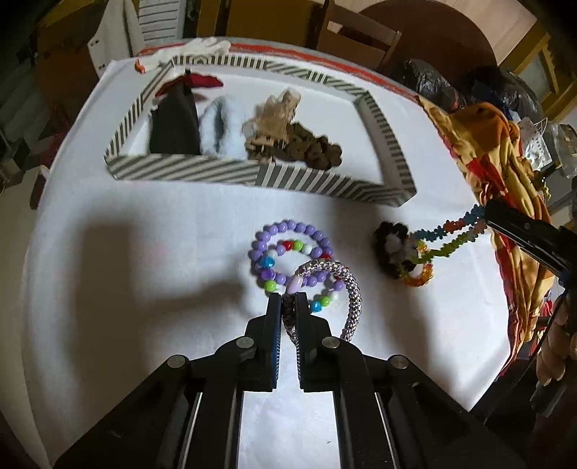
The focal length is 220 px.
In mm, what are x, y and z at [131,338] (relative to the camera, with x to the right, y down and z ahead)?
(-122, 74, 127)

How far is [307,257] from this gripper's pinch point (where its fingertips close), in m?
0.068

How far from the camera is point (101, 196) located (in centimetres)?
15.4

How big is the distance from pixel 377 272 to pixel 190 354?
0.186m

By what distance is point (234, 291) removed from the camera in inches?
6.56

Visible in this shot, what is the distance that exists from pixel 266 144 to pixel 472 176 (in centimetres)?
52.8

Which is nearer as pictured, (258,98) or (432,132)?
(258,98)

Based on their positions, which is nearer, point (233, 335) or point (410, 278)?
point (233, 335)

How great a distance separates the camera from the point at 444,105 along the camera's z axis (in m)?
0.672

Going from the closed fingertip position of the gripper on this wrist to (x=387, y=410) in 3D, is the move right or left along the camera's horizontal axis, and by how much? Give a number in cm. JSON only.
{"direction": "right", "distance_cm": 3.3}

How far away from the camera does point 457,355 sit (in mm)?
209

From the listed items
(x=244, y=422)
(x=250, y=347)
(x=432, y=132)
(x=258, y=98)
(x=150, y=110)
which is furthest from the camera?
(x=432, y=132)

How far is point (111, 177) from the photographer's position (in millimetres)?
164

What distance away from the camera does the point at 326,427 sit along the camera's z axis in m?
0.142

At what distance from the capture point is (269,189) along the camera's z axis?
208 mm

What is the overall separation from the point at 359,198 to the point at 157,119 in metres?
0.230

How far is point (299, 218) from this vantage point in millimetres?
207

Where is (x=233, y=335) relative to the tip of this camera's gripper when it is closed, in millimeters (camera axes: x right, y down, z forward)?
(-42, 36, 23)

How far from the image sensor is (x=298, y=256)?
0.190 meters

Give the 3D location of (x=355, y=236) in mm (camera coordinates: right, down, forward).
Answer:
(67, -6, 219)

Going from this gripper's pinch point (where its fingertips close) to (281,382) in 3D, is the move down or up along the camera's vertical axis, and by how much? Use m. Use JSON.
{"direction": "down", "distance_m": 0.076}

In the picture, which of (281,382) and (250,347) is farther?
(281,382)

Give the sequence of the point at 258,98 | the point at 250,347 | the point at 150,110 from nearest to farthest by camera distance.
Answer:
the point at 250,347 → the point at 150,110 → the point at 258,98

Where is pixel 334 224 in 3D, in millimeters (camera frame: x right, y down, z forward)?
(45, -18, 217)

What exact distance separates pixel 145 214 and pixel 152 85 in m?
0.177

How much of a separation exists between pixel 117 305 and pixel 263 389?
0.474 feet

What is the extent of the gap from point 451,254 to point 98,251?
428 mm
